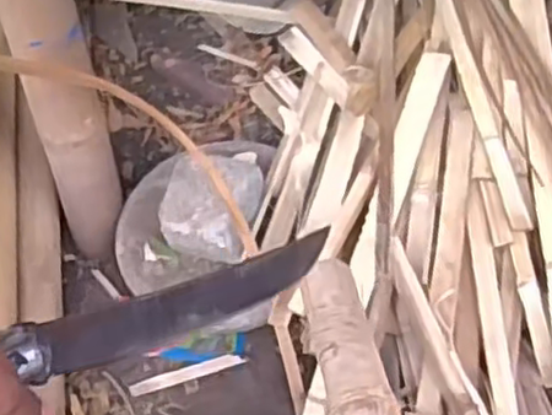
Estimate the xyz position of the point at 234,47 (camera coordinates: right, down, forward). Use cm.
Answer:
(-5.9, -22.5, 117.0)

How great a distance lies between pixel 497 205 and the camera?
0.861m

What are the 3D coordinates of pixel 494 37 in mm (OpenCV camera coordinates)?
(239, -187, 936)

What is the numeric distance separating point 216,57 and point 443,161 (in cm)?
41.0

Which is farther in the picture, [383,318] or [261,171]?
[261,171]

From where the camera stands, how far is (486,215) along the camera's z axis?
2.852 feet

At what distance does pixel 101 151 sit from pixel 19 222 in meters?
0.144

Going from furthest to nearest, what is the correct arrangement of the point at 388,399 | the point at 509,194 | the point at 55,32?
the point at 509,194 → the point at 55,32 → the point at 388,399

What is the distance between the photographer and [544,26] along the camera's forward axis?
923 millimetres

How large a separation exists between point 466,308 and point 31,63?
1.607ft

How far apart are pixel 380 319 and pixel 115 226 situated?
1.076ft

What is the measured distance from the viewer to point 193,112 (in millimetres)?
1128

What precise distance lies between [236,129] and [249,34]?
160mm

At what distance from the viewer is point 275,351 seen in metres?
0.919

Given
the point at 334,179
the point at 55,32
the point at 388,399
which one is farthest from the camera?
the point at 334,179

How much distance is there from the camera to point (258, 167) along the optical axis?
37.65 inches

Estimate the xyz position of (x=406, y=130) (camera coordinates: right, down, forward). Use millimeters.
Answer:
(141, -83, 919)

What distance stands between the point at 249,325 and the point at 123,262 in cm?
16.6

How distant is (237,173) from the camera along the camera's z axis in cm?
93.5

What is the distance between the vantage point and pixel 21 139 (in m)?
1.015

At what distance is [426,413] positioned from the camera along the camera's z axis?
2.726 feet

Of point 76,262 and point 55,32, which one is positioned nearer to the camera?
point 55,32

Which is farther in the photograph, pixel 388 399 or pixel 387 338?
pixel 387 338
